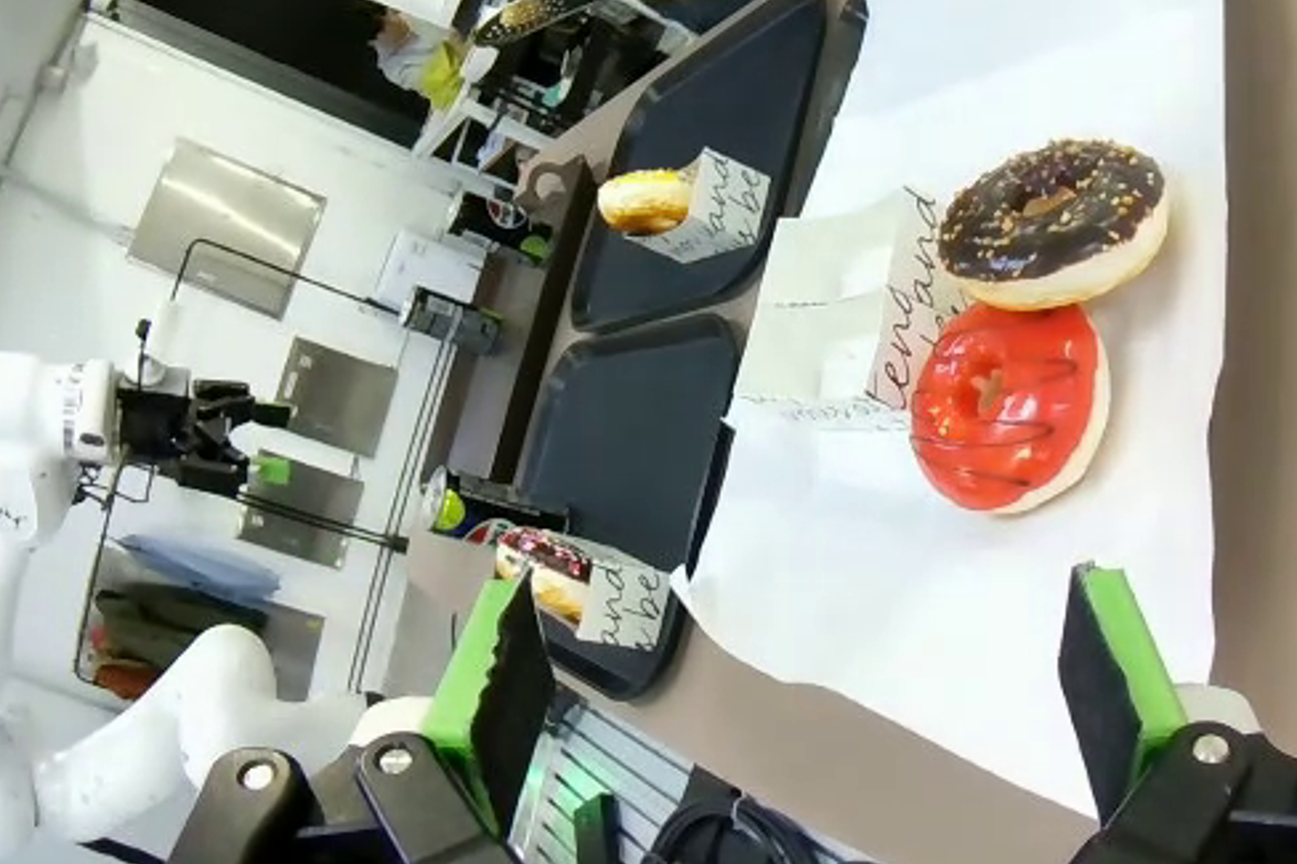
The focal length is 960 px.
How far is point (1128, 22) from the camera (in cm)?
40.7
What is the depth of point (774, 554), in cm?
46.9
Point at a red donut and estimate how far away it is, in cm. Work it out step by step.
Location: (1013, 394)
Opposite edges: (1008, 312), (1008, 514)
Apparent span = 514 - 312 = 202 px
True span ≈ 8.0 cm
Distance = focal length * true span / apparent span = 960 * 8.0 / 202 = 38.0 cm
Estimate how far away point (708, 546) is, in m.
0.512
